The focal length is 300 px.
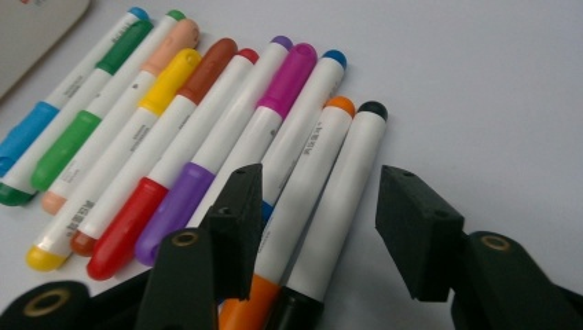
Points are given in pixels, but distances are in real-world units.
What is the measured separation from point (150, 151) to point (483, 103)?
0.548 feet

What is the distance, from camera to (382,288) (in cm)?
11.8

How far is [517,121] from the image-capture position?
5.43 inches

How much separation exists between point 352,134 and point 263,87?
5.5 centimetres

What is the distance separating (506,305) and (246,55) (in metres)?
0.161

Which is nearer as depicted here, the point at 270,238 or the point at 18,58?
the point at 270,238

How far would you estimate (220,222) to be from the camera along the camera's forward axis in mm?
68

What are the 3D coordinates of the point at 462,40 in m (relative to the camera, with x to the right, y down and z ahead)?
(0.094, -0.069, 0.164)

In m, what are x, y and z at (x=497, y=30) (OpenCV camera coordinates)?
(0.112, -0.074, 0.162)

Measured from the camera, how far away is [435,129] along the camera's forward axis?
0.470ft

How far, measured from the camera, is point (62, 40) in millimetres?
228

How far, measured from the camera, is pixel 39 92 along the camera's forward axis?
206mm

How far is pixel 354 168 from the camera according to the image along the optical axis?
13.0 cm

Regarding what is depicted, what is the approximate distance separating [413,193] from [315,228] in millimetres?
51

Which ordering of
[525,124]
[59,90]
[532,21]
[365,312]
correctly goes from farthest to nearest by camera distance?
[59,90] > [532,21] > [525,124] > [365,312]

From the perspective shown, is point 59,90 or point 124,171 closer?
point 124,171

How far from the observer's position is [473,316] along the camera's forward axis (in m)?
0.060

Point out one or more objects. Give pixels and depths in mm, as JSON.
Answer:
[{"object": "blue-capped marker", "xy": [303, 117], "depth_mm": 147}, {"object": "black marker", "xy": [334, 206], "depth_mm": 123}, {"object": "orange marker", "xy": [296, 212], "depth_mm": 126}]
